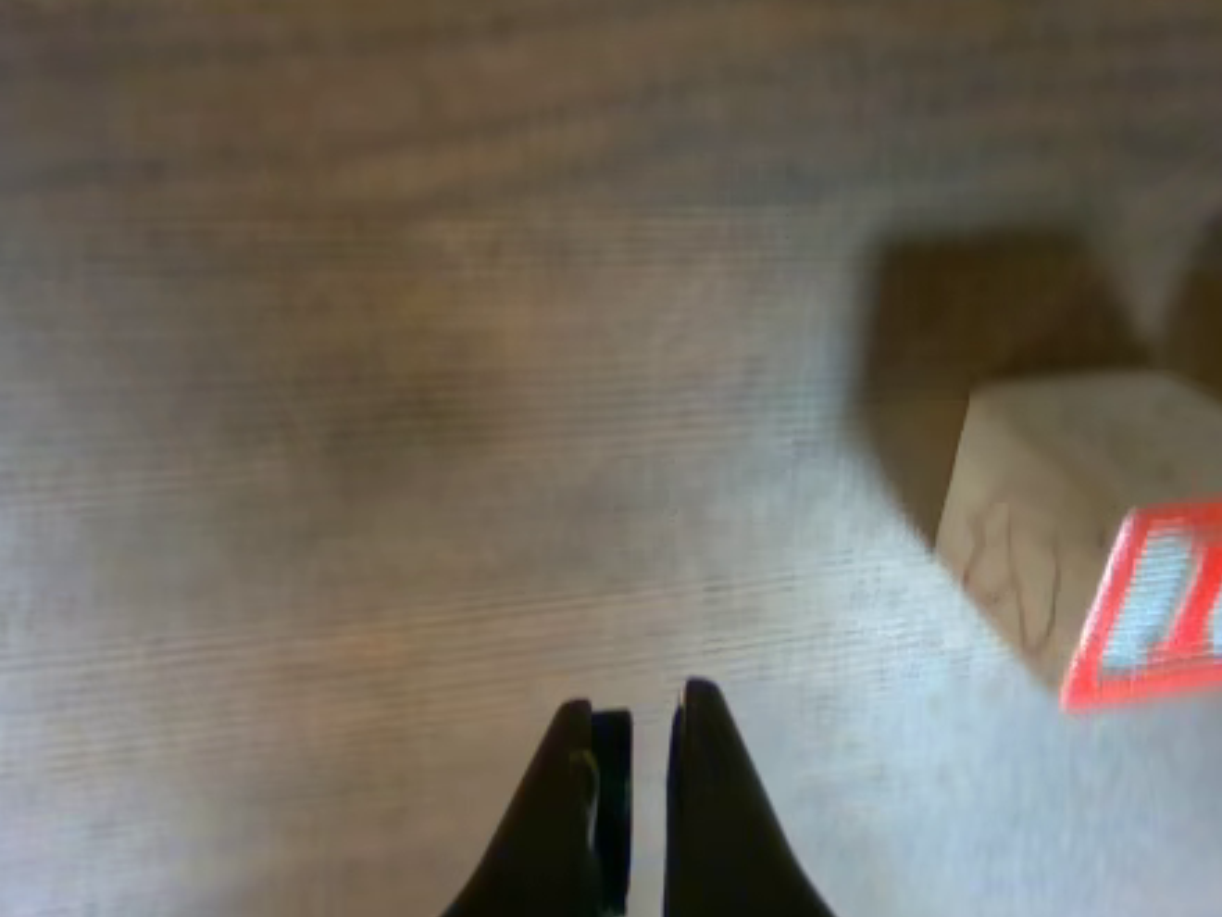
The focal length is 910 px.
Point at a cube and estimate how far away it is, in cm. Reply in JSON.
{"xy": [1142, 509], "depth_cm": 9.9}
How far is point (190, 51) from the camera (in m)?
0.083
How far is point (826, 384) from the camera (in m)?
0.116
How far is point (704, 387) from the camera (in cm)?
11.2
